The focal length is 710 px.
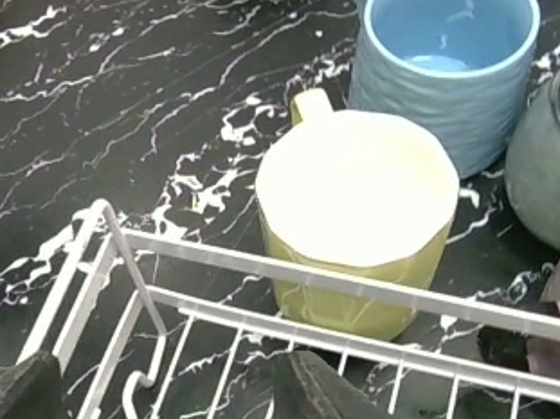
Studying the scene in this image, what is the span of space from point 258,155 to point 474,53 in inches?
5.49

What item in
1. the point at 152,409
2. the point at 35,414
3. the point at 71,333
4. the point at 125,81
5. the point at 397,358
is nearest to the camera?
the point at 35,414

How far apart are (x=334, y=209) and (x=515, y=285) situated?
0.15m

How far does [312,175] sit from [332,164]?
0.01 meters

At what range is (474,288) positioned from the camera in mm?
401

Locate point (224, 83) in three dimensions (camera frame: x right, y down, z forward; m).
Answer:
(-0.039, -0.085, 0.494)

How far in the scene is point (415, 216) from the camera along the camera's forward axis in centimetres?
29.4

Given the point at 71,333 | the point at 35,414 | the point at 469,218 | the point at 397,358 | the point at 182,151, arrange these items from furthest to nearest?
the point at 182,151 → the point at 469,218 → the point at 397,358 → the point at 71,333 → the point at 35,414

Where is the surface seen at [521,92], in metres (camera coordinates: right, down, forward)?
(0.129, -0.062, 0.403)

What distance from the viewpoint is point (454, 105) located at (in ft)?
1.26

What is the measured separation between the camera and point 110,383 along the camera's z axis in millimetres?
378

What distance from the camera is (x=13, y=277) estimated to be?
0.42 meters

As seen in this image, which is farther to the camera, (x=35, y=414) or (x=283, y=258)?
(x=283, y=258)

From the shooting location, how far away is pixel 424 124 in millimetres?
398

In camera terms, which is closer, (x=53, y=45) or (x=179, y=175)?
(x=179, y=175)

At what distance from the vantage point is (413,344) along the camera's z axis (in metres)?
0.39

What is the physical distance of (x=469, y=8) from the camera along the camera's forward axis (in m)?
0.43

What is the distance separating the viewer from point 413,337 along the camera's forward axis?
387 mm

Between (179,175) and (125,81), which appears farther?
(125,81)

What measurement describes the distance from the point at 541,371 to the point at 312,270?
137 millimetres

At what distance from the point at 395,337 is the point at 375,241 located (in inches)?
3.26

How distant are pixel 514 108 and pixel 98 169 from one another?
253 mm

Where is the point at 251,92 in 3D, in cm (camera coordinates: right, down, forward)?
(-2.0, -7.8, 48.9)
